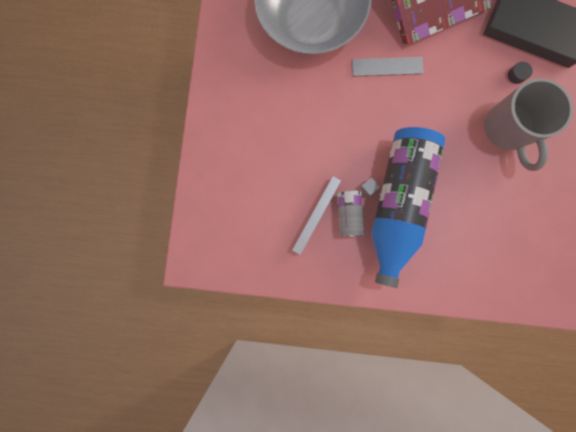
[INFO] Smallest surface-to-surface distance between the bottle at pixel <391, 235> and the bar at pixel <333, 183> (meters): 0.057
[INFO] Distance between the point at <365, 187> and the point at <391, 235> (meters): 0.084
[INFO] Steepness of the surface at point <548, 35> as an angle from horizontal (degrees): 0
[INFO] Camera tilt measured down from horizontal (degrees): 85
